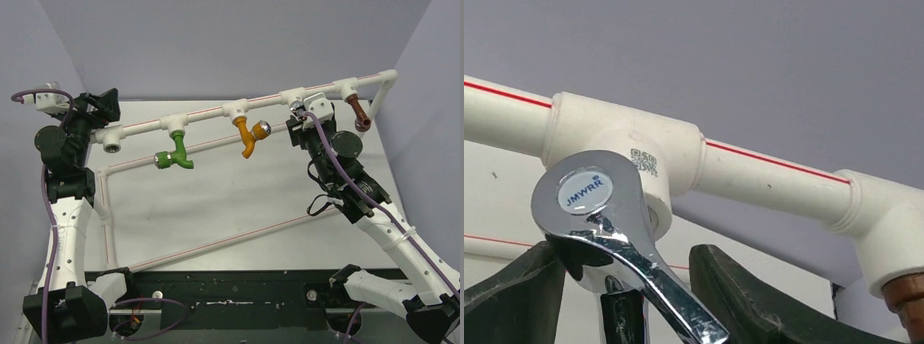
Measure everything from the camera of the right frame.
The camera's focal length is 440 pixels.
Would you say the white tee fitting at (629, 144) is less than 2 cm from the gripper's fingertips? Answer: No
